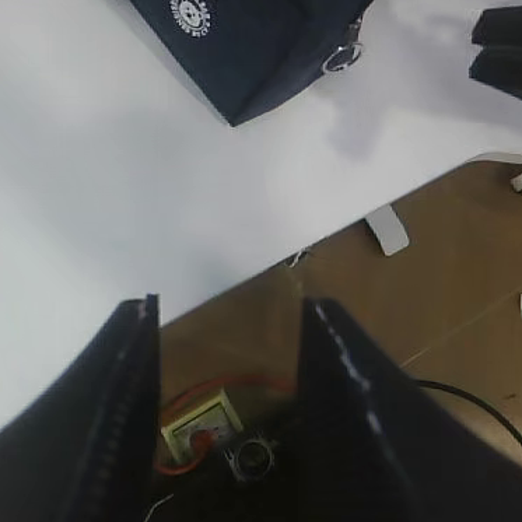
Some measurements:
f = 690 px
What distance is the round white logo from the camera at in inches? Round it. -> 17 inches
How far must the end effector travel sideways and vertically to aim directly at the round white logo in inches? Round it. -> Left by 1 inch; up by 0 inches
